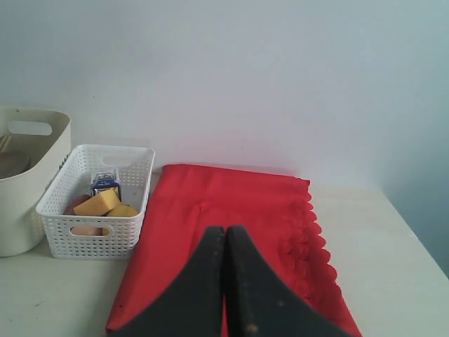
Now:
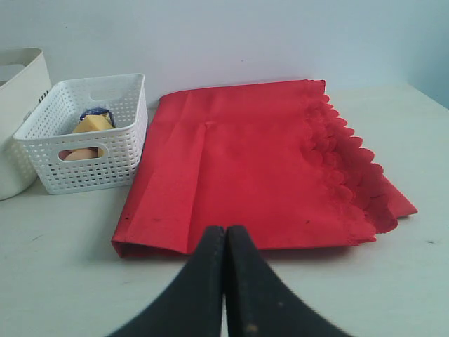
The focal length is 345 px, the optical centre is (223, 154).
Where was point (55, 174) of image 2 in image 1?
[62, 243]
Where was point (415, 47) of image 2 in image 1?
[392, 164]
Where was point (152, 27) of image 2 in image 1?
[169, 110]
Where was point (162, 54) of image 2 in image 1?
[173, 132]
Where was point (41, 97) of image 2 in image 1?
[62, 163]
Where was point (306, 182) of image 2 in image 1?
hidden
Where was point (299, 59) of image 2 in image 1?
[291, 156]
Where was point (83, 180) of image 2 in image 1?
[86, 251]
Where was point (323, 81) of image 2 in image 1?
[308, 181]
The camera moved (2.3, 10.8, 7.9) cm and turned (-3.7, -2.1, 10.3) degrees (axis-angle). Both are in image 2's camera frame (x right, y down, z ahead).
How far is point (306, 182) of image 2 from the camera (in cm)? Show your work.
In image 1: hidden, so can't triangulate
Estimated depth ≈ 43.3 cm
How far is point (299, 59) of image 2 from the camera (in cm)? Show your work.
In image 1: (291, 156)
Lens distortion: small
With the camera's turn undone = (291, 156) rotated by (3.7, 2.1, -10.3) degrees = (302, 120)
Shift in y = 120 - 59 = 61 px
Pixels from centre = 120 - 154 = -34 px
Depth = (focal length * move down - pixels from centre * move ahead) / shift = (345 * 10.8 - (-34) * 7.9) / 61 = (3726 - (-268.6)) / 61 = 3994.6 / 61 = 65.5 cm
